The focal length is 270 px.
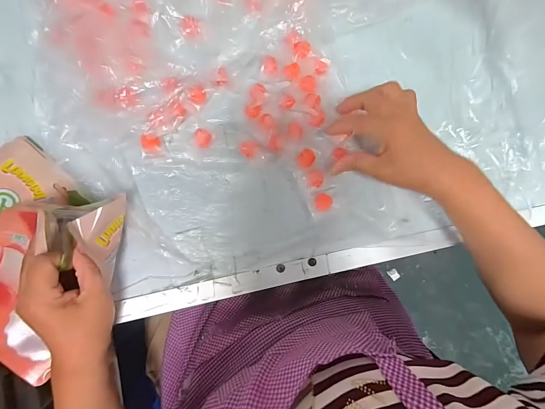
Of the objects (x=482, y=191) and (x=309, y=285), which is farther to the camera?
(x=309, y=285)

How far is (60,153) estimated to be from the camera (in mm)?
303

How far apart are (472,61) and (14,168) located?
585 millimetres

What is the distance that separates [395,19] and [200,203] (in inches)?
13.85

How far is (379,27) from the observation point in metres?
0.36

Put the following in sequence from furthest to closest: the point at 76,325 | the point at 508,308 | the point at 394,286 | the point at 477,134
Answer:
the point at 394,286, the point at 477,134, the point at 508,308, the point at 76,325

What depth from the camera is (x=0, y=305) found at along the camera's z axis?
28.9 cm

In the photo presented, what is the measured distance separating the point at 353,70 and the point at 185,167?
0.25 metres

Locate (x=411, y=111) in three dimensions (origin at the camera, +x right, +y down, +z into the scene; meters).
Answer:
(0.147, -0.099, 0.287)

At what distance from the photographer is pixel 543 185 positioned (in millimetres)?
339

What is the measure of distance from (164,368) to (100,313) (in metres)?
0.14

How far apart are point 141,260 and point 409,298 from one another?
39.38 inches

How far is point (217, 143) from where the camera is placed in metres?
0.33

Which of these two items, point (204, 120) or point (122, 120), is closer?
point (122, 120)

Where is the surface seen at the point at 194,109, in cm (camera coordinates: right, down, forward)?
(-9.4, -11.5, 32.9)

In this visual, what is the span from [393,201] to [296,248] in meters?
0.14

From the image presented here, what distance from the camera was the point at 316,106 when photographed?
0.33 m

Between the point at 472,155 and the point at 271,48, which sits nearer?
the point at 271,48

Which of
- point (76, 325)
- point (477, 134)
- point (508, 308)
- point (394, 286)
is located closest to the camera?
point (76, 325)

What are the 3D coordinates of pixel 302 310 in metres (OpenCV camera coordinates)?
(0.037, 0.130, 0.332)

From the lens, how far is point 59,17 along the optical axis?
0.28 metres

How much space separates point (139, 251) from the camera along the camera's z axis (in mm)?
319

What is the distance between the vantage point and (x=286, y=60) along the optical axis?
1.105 feet
